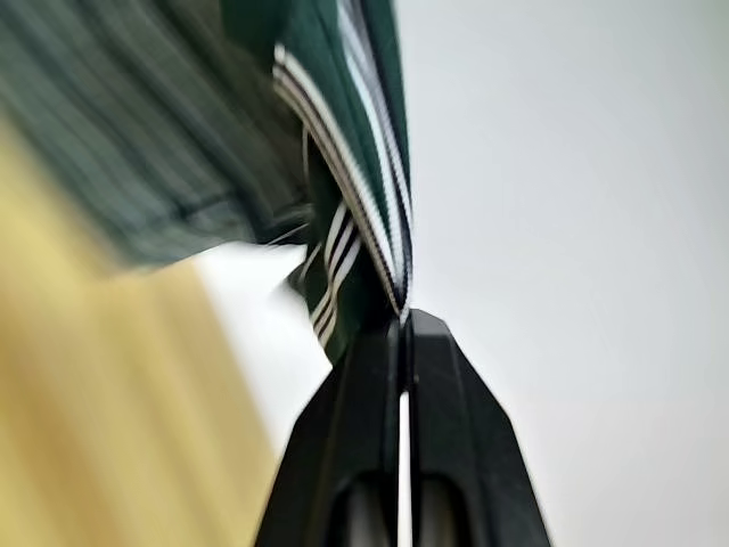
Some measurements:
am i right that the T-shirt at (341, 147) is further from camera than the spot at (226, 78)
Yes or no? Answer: No
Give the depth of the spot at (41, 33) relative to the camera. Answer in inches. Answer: Roughly 7.7 in
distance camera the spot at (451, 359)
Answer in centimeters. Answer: Roughly 7.0 cm
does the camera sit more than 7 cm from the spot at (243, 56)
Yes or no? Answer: Yes
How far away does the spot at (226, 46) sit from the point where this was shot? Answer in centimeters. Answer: Roughly 12.5 cm
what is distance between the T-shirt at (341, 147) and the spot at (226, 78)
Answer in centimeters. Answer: Roughly 9.1 cm
